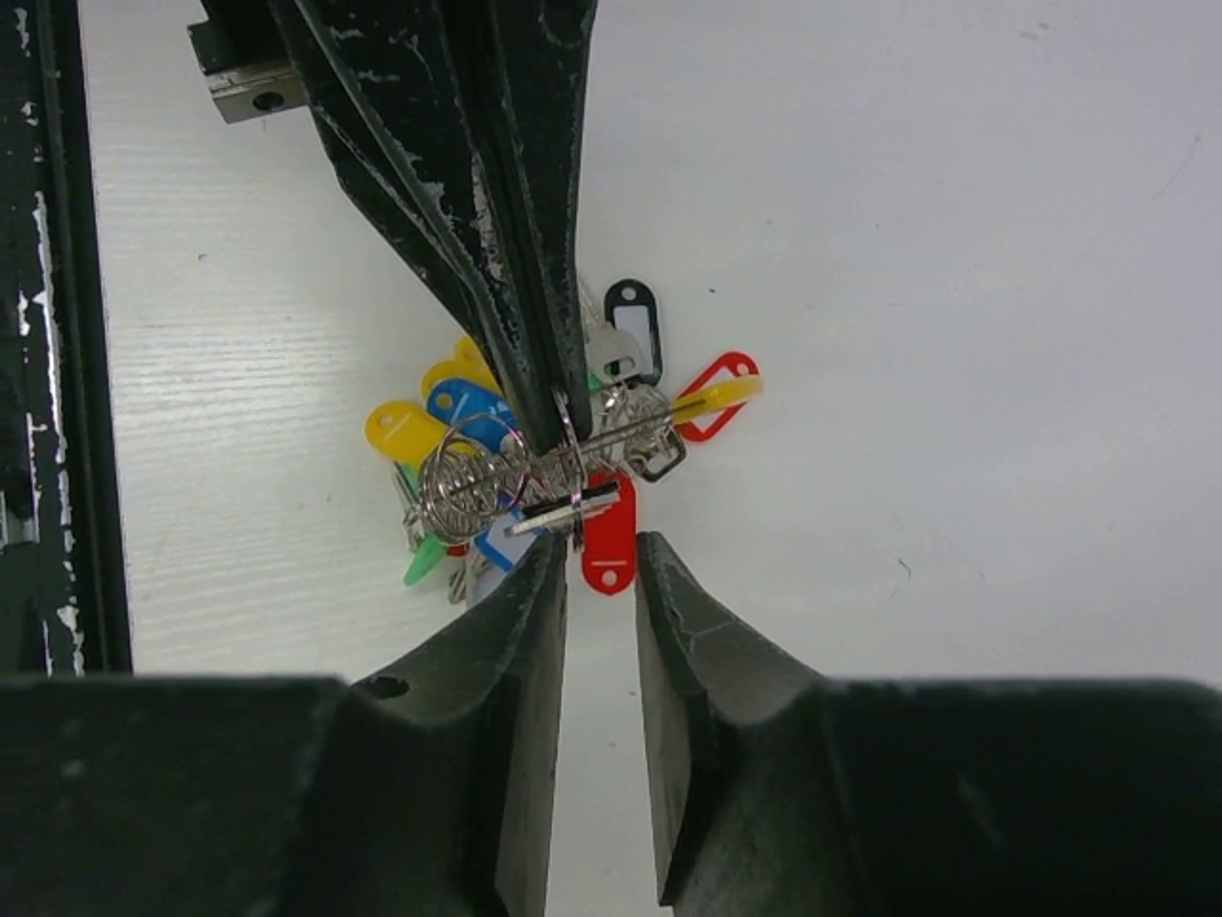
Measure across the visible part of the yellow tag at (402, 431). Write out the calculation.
Actual size ≈ 2.2 cm
Edge pixels: (384, 455), (422, 407)
Size in pixels = √((422 − 384)² + (455 − 407)²) = 61 px
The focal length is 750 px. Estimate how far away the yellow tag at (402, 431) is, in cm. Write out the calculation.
Distance = focal length × actual size ÷ size in pixels = 750 × 2.2 ÷ 61 = 27.0 cm
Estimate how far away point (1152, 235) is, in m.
0.401
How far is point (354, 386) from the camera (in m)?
0.280
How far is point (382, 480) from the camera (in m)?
0.278
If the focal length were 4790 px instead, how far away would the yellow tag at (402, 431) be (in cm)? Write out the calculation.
Distance = focal length × actual size ÷ size in pixels = 4790 × 2.2 ÷ 61 = 172.8 cm
